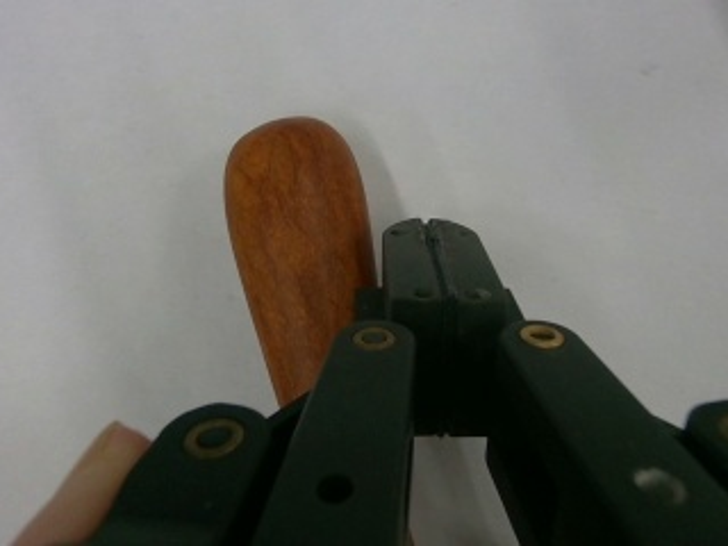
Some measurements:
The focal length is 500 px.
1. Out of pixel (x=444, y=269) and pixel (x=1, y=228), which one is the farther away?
pixel (x=1, y=228)
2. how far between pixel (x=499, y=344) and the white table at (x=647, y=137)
8 cm
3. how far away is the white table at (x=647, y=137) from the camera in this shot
12 cm
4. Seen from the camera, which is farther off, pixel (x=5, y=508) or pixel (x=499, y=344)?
pixel (x=5, y=508)
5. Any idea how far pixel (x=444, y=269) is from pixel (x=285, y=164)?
4 cm
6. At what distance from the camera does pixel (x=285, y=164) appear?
10 cm
